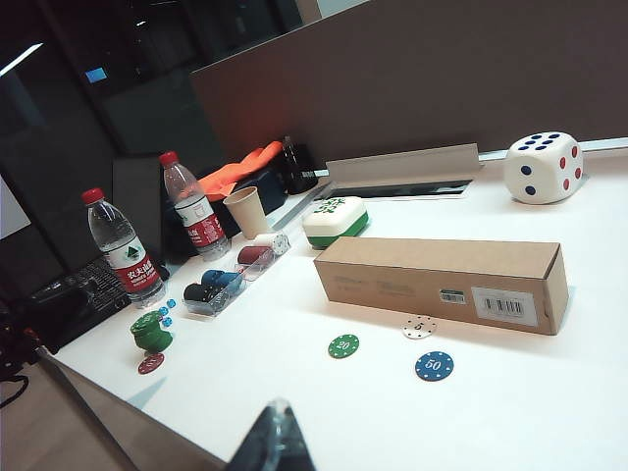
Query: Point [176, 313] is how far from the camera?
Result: 0.76 m
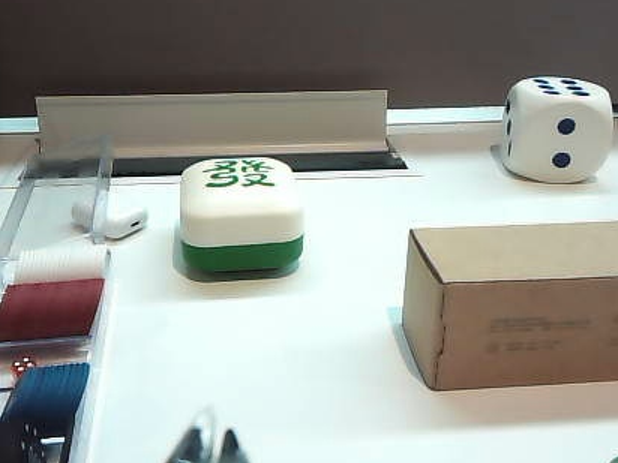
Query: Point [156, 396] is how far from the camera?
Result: 0.37 m
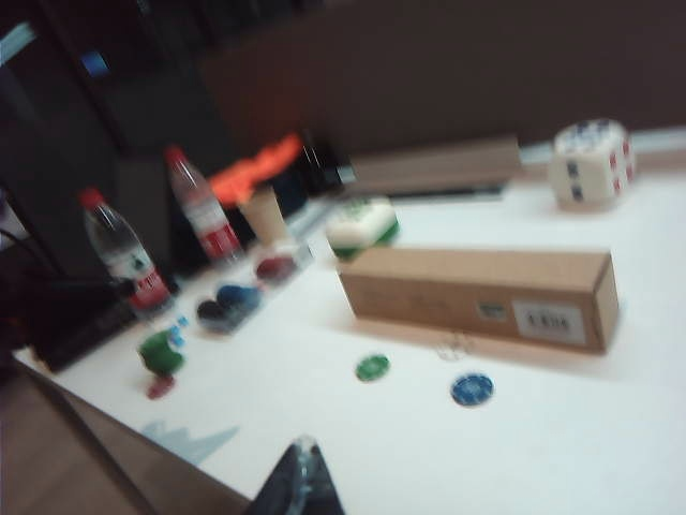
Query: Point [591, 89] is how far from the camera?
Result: 0.72 m
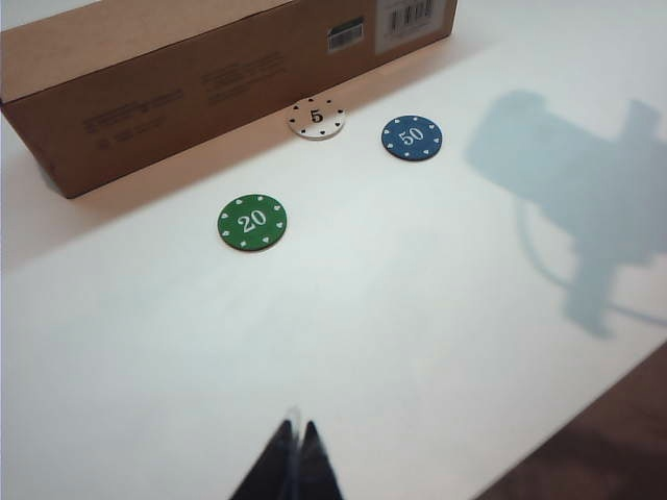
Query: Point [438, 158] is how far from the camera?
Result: 0.29 m
